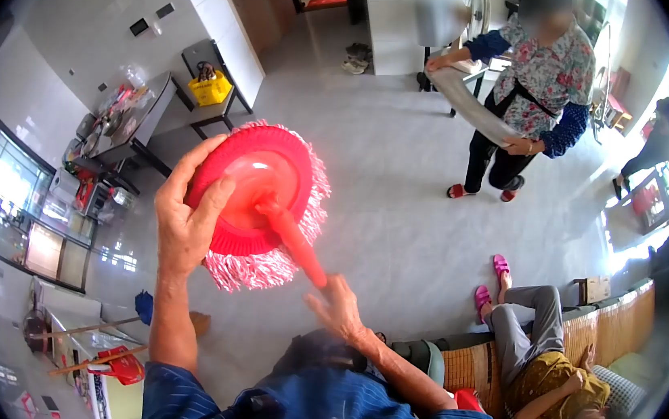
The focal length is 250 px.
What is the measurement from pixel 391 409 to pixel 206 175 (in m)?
0.38

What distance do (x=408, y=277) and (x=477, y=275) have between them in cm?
42.3

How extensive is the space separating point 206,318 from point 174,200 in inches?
59.86

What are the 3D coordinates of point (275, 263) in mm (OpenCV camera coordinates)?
(-78, 71, 317)

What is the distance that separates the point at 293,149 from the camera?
28.3 centimetres

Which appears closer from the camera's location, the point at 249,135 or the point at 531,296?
the point at 249,135

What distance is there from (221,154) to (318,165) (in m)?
0.16

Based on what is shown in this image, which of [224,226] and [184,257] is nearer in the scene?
[184,257]

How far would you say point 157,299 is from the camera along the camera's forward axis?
22.1 centimetres

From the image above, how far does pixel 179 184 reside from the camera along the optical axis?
0.20 meters

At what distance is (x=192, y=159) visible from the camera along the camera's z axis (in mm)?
205

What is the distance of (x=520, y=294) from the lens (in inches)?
37.21

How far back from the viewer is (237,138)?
22.8 cm

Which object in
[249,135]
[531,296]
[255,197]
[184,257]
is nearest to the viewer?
[184,257]

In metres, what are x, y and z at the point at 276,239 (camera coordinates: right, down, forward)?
(-0.077, 0.040, 0.323)

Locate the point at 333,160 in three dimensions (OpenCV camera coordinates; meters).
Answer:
(-0.003, -0.311, 1.579)

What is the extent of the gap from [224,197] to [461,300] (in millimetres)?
1375

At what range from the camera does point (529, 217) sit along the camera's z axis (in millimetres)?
1151

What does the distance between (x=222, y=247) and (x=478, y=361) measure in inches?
41.72

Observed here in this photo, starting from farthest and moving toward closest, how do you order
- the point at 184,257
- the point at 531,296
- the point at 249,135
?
1. the point at 531,296
2. the point at 249,135
3. the point at 184,257

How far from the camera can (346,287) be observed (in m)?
0.45

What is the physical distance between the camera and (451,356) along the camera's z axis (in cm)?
80.1
